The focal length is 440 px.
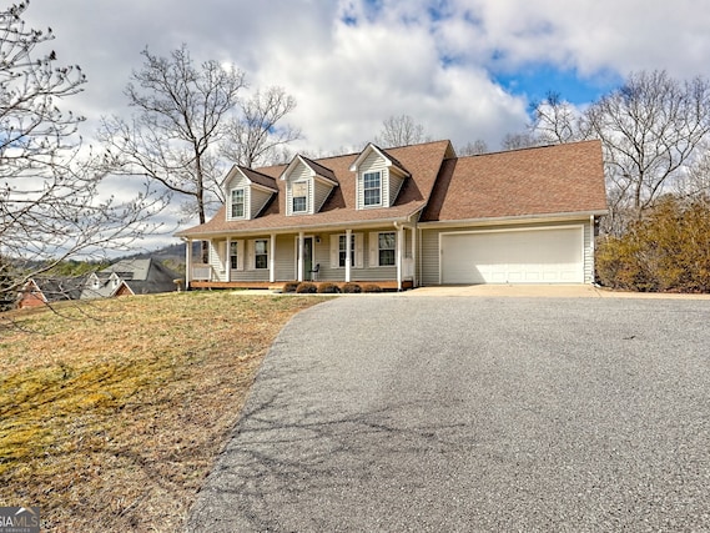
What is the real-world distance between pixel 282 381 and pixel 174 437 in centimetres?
157

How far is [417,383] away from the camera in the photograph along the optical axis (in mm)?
5336

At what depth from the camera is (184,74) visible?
1054 inches

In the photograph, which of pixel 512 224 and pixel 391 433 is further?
pixel 512 224

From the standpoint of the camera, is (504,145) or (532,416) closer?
(532,416)

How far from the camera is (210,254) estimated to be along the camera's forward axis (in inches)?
869

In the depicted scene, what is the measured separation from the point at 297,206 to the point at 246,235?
2664 millimetres

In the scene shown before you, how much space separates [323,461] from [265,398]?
5.15ft

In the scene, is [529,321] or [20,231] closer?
[20,231]

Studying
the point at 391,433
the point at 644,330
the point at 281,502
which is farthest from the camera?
the point at 644,330

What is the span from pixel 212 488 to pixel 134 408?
2100 mm

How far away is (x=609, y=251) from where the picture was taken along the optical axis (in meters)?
13.2

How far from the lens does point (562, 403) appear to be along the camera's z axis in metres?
4.56

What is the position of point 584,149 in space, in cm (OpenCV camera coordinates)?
(943, -482, 1797)

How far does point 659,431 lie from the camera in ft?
12.7

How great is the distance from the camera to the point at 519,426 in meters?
4.13

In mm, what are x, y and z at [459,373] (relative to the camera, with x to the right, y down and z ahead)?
(1335, 1366, 5585)

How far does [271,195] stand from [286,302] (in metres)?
10.4

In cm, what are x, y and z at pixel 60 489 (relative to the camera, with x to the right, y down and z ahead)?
(-245, 186, 368)

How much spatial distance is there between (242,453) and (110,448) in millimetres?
1354

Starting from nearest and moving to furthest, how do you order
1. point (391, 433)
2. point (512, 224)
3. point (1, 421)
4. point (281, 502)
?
point (281, 502), point (391, 433), point (1, 421), point (512, 224)

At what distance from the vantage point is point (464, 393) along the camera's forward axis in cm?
493

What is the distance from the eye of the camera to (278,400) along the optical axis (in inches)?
200
